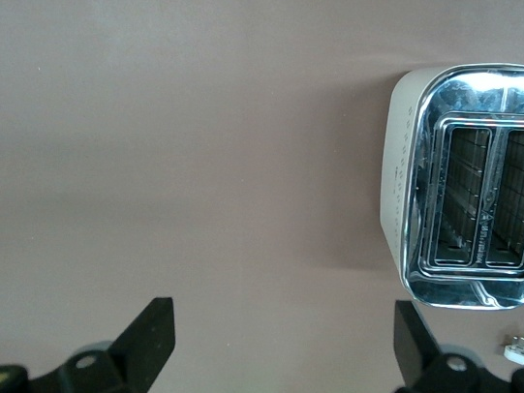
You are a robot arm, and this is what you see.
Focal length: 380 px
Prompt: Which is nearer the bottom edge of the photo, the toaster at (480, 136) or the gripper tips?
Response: The gripper tips are nearer the bottom of the photo than the toaster at (480, 136).

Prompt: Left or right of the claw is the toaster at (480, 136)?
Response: Right.

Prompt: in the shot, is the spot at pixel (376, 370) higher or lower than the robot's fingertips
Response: The spot at pixel (376, 370) is lower in the shot.

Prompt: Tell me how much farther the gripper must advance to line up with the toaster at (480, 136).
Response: Roughly 21 cm ahead of the tips.

